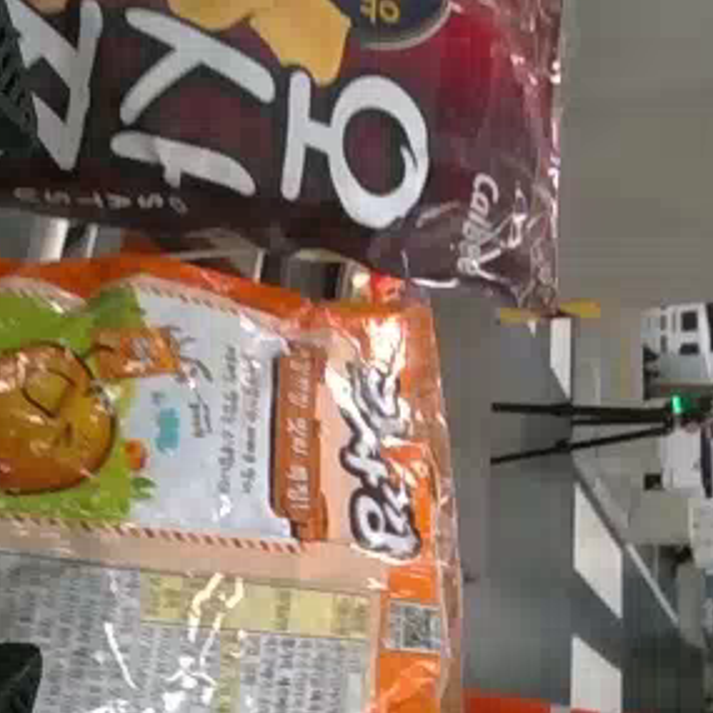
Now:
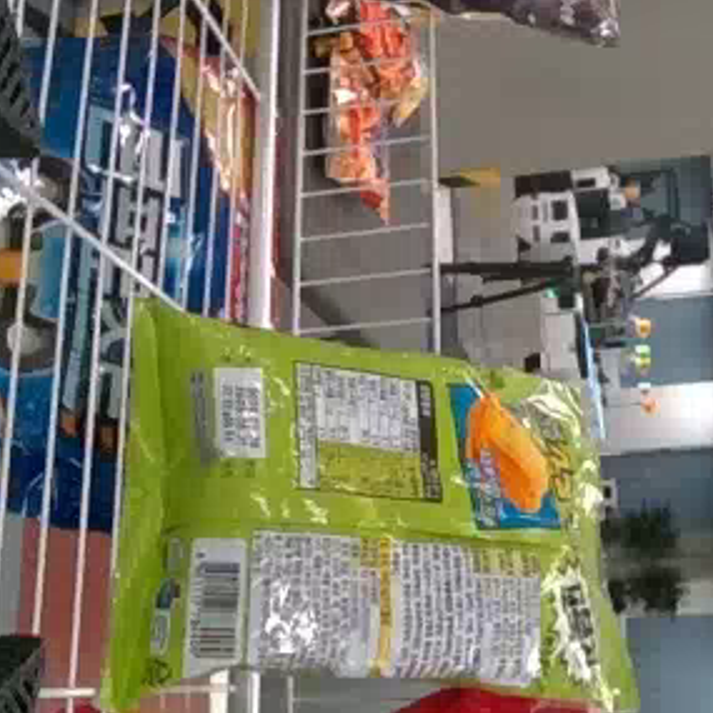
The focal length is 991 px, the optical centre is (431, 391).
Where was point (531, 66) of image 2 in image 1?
[634, 185]
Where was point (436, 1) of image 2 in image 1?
[250, 236]
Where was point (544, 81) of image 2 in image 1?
[649, 201]
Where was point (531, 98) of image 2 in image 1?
[635, 219]
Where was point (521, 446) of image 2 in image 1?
out of view
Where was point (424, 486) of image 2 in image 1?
out of view
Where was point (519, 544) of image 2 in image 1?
out of view
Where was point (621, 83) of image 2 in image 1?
out of view
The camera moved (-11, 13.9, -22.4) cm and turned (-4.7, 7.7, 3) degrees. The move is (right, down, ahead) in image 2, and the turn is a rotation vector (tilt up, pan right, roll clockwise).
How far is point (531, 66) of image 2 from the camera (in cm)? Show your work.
In image 1: (634, 185)
Lens distortion: small
With the camera's turn undone = (634, 185) rotated by (4.7, -7.7, -3) degrees = (488, 96)
Parallax in x = 488 - 531 = -43 px
Pixels from centre = 488 - 431 = 57 px
Depth = (focal length · move right - pixels from centre · move ahead) / parallax = (991 · (-11) - 57 · (-22.4)) / (-43) = (-10901 - (-1276.8)) / (-43) = -9624.2 / (-43) = 223.8 cm
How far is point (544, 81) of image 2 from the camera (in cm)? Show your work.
In image 1: (649, 201)
Lens distortion: small
With the camera's turn undone = (649, 201) rotated by (4.7, -7.7, -3) degrees = (503, 112)
Parallax in x = 503 - 544 = -41 px
Pixels from centre = 503 - 431 = 72 px
Depth = (focal length · move right - pixels from centre · move ahead) / parallax = (991 · (-11) - 72 · (-22.4)) / (-41) = (-10901 - (-1612.8)) / (-41) = -9288.2 / (-41) = 226.5 cm
